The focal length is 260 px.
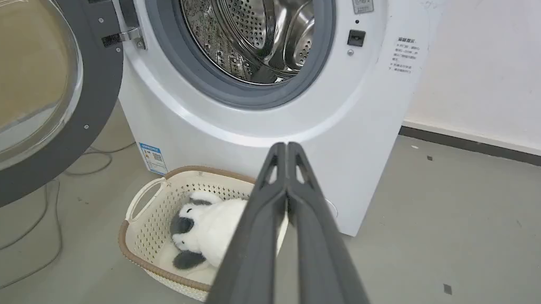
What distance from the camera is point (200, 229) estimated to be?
0.550 meters

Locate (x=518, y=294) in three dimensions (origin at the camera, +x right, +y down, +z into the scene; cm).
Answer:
(55.4, 32.3, 54.1)

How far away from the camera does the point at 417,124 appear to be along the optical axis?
0.905 metres

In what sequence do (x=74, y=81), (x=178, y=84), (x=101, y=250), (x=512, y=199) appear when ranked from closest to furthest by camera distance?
1. (x=74, y=81)
2. (x=178, y=84)
3. (x=101, y=250)
4. (x=512, y=199)

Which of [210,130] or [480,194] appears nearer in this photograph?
[210,130]

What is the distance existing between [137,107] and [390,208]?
2.346 feet

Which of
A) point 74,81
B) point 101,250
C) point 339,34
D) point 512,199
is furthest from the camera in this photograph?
point 512,199

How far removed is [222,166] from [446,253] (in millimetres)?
592

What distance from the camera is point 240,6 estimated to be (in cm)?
76.7

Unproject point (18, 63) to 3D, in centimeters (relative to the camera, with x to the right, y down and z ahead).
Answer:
(-36.1, -12.6, 35.8)

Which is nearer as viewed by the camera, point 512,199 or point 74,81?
point 74,81

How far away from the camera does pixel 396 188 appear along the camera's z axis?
777mm

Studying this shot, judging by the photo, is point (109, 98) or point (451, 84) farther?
point (451, 84)

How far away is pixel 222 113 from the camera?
0.543m

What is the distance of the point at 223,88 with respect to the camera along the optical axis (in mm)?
524

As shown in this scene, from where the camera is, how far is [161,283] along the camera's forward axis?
22.49 inches

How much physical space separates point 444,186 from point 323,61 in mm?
652

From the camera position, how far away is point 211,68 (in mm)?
564

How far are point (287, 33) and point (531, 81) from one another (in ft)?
2.427

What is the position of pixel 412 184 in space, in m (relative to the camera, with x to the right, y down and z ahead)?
(0.443, 0.102, 0.790)

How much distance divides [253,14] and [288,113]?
17.97 inches

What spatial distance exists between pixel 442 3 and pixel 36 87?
0.579 metres

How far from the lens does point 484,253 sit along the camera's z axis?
618mm
